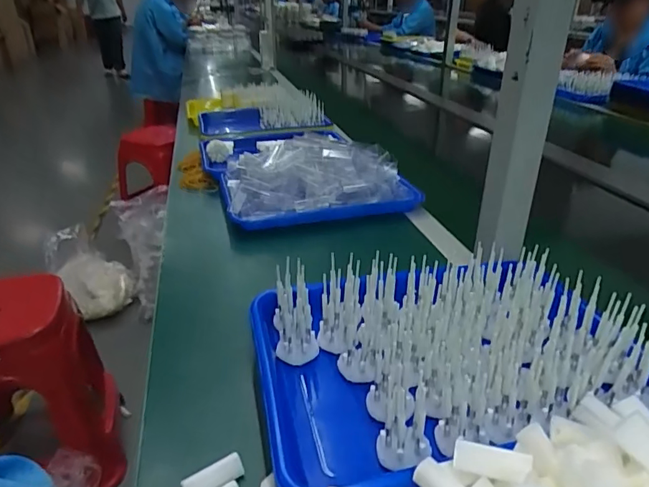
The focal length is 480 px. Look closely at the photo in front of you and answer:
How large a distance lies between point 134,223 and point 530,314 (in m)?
1.637

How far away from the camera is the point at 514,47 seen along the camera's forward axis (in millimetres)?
481

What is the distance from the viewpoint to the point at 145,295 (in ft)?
6.034

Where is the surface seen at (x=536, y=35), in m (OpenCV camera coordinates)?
(0.202, -0.198, 0.458)

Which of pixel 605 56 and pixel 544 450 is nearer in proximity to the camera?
pixel 544 450

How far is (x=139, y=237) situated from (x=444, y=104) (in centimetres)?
126.4

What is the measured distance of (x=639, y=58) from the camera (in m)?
2.042

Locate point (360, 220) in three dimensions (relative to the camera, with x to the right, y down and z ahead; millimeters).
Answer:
(62, -40, 815)

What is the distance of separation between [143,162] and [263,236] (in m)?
1.894

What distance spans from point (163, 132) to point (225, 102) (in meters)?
1.004

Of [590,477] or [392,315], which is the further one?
[392,315]

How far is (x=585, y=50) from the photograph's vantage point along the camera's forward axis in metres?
2.191

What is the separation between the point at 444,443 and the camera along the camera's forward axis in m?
0.359

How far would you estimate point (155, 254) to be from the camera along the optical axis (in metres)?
1.715

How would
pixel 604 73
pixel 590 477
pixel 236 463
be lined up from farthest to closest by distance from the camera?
pixel 604 73
pixel 236 463
pixel 590 477

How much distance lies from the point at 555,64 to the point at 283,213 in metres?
0.453

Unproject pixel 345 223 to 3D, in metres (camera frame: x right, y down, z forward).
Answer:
(0.036, -0.034, 0.806)

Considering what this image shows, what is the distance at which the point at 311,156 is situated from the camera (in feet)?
2.831

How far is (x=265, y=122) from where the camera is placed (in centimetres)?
128.4

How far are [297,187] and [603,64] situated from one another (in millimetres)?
1819

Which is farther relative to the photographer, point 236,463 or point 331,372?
point 331,372

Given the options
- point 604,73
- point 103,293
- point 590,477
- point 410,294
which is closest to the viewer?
point 590,477

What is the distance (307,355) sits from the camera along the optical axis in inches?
17.67
